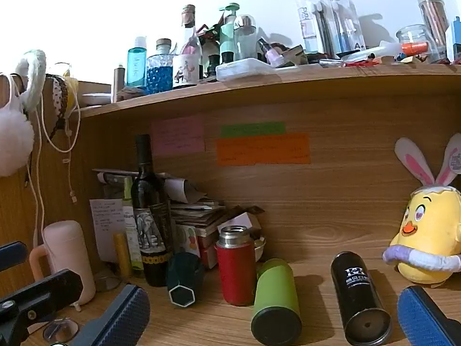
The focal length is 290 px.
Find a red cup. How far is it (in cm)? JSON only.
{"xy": [235, 247], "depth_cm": 44.4}
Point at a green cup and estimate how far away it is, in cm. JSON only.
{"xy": [277, 325], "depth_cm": 35.1}
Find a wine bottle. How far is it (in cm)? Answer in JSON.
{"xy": [148, 194], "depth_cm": 50.5}
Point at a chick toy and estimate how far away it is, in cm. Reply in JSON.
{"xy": [427, 245], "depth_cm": 42.7}
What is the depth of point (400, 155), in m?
0.54
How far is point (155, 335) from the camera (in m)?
0.38
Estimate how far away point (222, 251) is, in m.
0.45
